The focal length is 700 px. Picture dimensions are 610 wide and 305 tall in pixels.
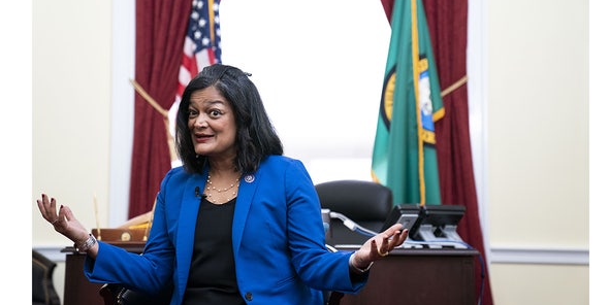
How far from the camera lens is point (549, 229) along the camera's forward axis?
4.43 meters

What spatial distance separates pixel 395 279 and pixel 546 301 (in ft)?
6.13

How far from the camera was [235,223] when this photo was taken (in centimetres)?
206

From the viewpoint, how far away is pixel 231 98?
2.14 meters

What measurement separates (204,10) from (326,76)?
94cm

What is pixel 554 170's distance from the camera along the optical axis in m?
4.45

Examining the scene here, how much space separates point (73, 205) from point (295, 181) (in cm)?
301

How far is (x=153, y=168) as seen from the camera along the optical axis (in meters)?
4.73

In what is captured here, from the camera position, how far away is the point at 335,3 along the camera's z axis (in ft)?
16.1

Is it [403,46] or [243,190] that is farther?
[403,46]

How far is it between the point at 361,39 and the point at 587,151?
1.66 meters

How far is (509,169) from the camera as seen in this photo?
4474 mm

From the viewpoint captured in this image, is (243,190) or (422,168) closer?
(243,190)

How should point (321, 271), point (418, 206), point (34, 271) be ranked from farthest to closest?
point (34, 271)
point (418, 206)
point (321, 271)

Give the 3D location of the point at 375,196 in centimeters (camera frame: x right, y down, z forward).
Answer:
(39, 24, 386)

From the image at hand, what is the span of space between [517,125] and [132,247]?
262cm

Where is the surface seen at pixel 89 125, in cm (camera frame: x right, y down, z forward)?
(-145, -18, 475)

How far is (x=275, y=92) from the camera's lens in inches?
192

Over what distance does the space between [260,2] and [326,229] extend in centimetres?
237

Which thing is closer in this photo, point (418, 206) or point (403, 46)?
point (418, 206)

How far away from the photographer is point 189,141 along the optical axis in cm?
223

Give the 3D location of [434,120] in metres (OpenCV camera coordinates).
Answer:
(0.83, -0.21, 4.55)

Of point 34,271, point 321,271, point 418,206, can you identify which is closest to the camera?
point 321,271
